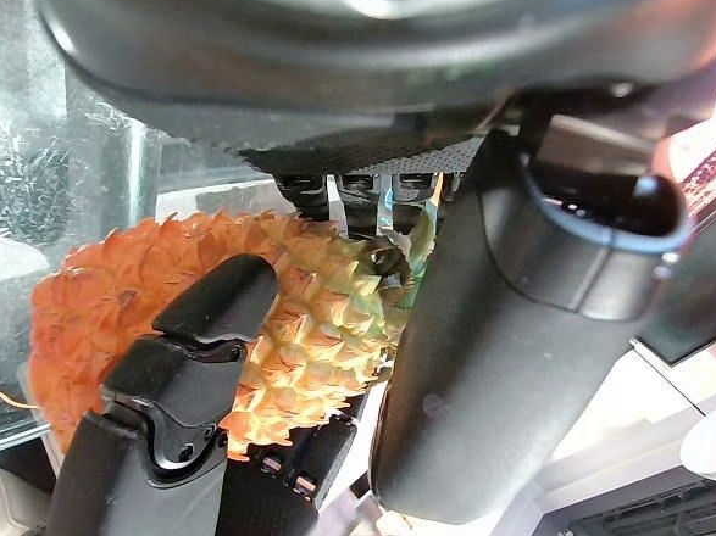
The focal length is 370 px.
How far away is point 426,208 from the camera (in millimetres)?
135

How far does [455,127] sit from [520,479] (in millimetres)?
73

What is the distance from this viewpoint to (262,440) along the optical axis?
12.8 cm

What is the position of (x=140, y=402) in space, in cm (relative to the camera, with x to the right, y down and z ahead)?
(-4.6, 2.9, 8.2)

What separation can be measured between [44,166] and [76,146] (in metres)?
0.022

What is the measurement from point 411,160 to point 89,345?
107 mm

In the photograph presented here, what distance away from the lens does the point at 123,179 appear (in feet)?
0.966

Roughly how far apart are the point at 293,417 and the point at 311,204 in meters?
0.074

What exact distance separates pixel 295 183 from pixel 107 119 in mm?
209

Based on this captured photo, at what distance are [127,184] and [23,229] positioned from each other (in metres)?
0.071

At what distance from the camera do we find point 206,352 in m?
0.092

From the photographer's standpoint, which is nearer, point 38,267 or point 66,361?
point 66,361

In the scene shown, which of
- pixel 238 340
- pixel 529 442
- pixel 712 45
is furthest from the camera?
pixel 238 340

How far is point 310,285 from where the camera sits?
4.62 inches

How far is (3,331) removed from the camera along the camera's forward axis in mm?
322

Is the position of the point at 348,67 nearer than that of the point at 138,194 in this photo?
Yes

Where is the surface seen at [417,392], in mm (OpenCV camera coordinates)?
(12, 26, 75)

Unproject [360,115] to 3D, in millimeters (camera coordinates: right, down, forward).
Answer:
(0, -23, 56)

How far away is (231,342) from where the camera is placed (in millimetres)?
98

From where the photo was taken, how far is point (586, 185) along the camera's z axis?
50mm

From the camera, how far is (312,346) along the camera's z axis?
0.116m

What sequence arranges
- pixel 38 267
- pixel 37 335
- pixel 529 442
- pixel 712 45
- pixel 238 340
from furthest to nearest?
pixel 38 267, pixel 37 335, pixel 238 340, pixel 529 442, pixel 712 45

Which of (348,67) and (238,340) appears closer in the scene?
(348,67)
